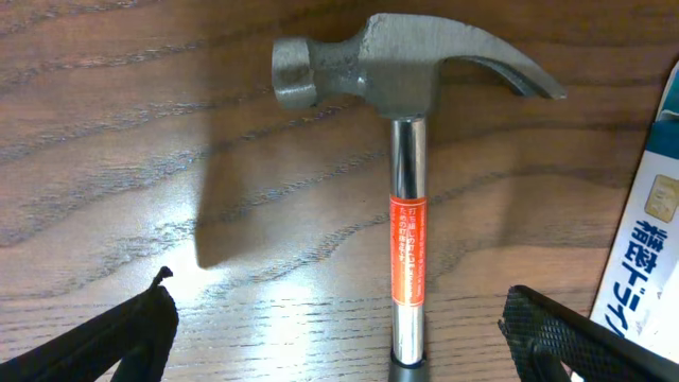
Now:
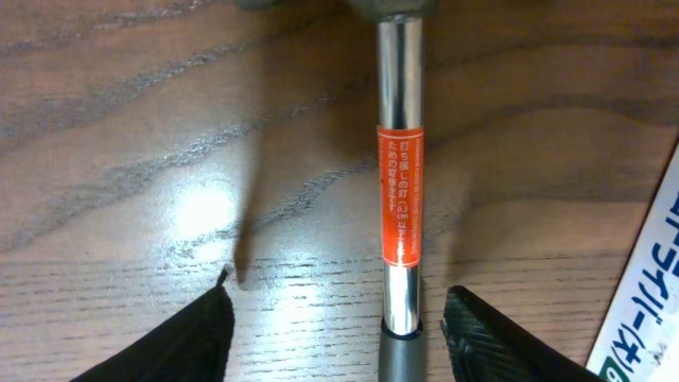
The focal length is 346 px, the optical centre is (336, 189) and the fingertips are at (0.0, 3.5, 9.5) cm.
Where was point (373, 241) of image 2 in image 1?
[382, 282]
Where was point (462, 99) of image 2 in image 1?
[455, 169]
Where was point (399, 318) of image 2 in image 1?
[406, 349]
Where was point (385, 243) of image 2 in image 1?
[394, 286]
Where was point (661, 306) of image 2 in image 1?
[622, 335]
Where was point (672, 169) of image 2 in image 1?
[624, 221]
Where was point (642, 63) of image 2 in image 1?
[595, 141]
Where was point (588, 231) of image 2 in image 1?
[562, 272]
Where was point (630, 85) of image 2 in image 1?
[587, 158]
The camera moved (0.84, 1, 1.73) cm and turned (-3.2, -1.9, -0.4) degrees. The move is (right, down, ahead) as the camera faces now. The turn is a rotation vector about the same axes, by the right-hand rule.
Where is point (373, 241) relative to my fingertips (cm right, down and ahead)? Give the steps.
Match in image 1: (382, 282)
Lens distortion: small, but there's too little parallax to triangulate reliably
Depth ~ 9.7 cm
Right of the camera = (x - centre x) * depth / focal length = (373 - 336) * 9.7 / 346 = 1.0 cm
Down from the camera = (y - centre y) * depth / focal length = (241 - 189) * 9.7 / 346 = 1.5 cm
Offset = (right, down, depth) - fingertips = (1.0, 1.5, 9.7) - (0.0, 3.5, 9.5) = (1.0, -2.0, 0.2) cm
Between the fingers? maybe
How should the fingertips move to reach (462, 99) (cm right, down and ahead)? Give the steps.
Match in image 1: (455, 169)
Lens distortion: small
Corrected for the turn = (455, 169) rotated by (3.2, 1.9, 0.4) degrees = (469, 150)
Disparity in y = 150 - 99 = 51 px
Pixels from centre = 150 - 189 = -39 px
Depth = (focal length * move down - pixels from centre * move ahead) / disparity = (346 * 1 - (-39) * 1.73) / 51 = (346 - (-67.47)) / 51 = 413.47 / 51 = 8.1 cm
Right of the camera = (x - centre x) * depth / focal length = (462 - 336) * 8.1 / 346 = 2.9 cm
Down from the camera = (y - centre y) * depth / focal length = (99 - 189) * 8.1 / 346 = -2.1 cm
Offset = (right, down, depth) - fingertips = (2.9, -2.1, 8.1) - (0.0, 3.5, 9.5) = (2.9, -5.6, -1.4) cm
Between the fingers? no
